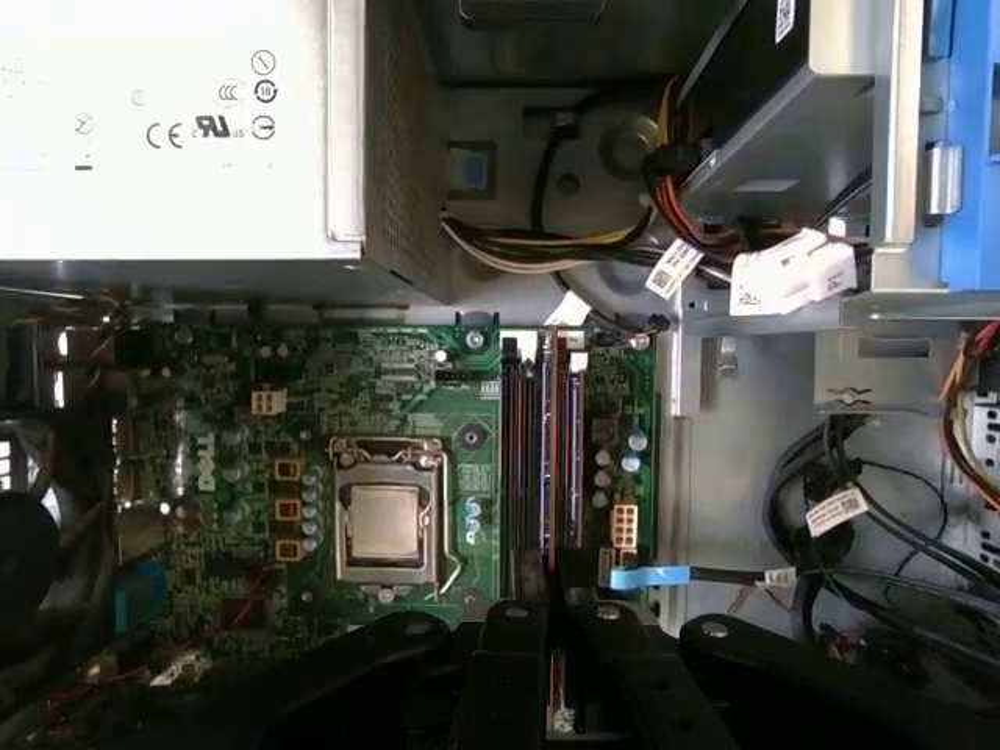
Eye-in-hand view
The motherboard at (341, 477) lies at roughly 27.4 cm from the camera.
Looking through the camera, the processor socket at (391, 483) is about 27.4 cm away.
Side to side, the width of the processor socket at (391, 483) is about 4.8 cm.
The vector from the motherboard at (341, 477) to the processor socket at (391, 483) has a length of 2.2 cm.
